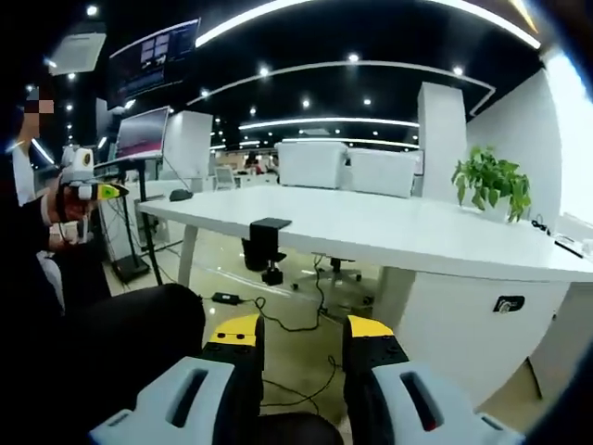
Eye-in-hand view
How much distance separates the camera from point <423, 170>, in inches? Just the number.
93.6

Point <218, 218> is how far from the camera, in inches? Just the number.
13.1

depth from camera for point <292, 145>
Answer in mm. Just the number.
1116

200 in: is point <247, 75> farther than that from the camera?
No

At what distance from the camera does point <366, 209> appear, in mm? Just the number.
506

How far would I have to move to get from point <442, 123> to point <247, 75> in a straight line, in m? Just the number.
3.535

